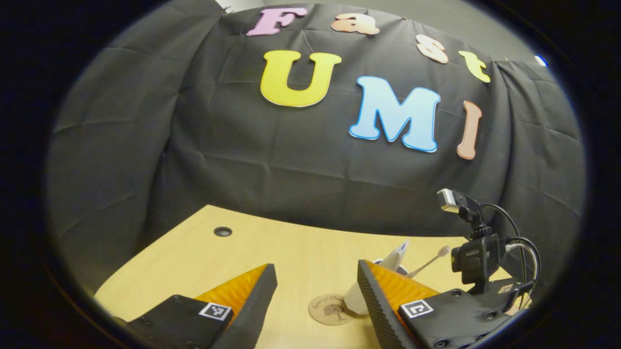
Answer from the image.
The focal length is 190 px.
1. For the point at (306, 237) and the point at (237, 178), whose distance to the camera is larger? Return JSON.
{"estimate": "point at (237, 178)"}
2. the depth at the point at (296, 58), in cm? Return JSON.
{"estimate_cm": 71.8}
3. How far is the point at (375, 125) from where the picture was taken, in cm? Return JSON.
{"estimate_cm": 74.4}
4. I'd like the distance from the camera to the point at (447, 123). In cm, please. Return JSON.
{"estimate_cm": 68.9}
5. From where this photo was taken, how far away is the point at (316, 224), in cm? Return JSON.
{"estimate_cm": 81.1}
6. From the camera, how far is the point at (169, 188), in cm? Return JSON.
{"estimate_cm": 78.9}
